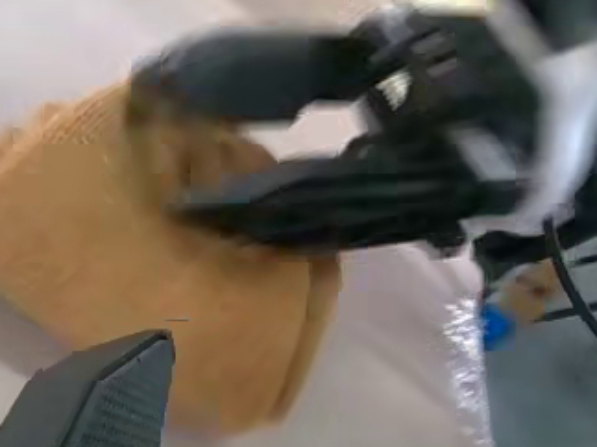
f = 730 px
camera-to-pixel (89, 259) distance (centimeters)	17
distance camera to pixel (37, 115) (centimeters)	21
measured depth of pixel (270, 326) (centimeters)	18
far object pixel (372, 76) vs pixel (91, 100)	pixel (372, 76)
